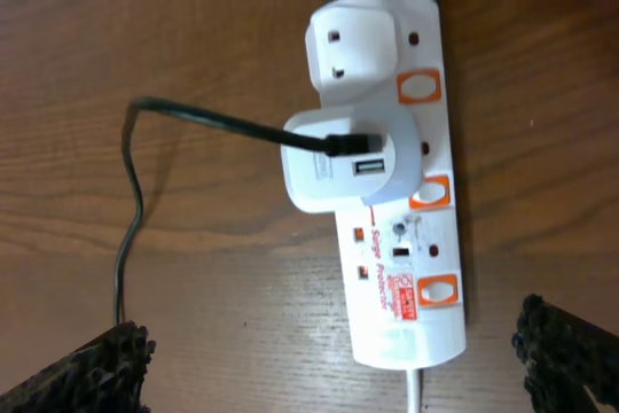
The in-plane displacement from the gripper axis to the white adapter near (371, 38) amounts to 3 cm to the right and 7 cm up.
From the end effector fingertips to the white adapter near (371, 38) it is 15 cm.
